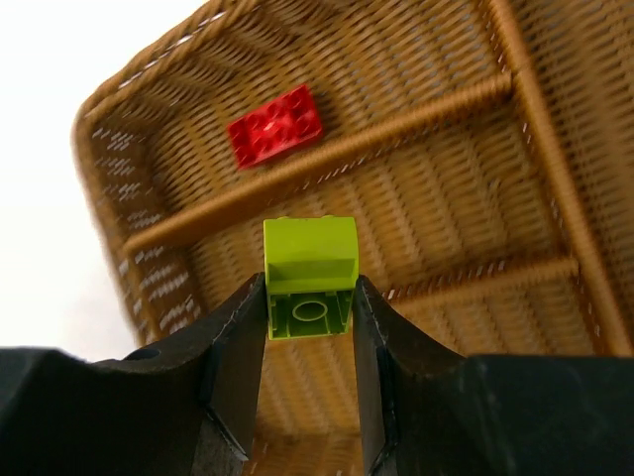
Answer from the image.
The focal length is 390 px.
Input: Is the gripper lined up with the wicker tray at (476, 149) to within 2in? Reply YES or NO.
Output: NO
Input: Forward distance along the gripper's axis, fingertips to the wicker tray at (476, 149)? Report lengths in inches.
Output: About 3.7in, forward only.
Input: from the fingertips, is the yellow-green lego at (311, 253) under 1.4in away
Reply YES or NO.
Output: YES
